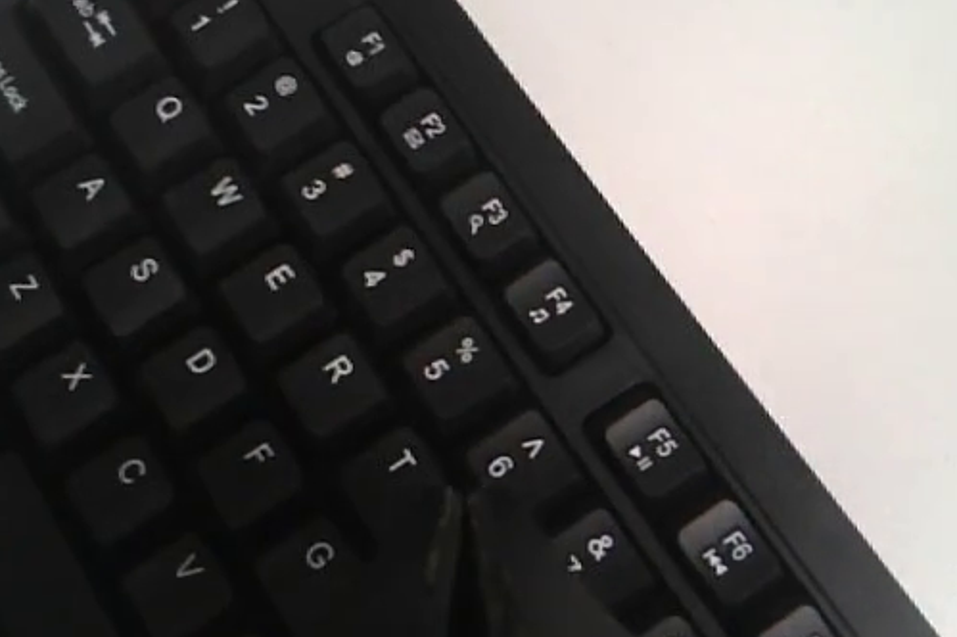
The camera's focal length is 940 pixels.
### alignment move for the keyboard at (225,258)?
left 4.0 centimeters; up 2.9 centimeters

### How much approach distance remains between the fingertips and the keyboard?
~5.9 centimeters

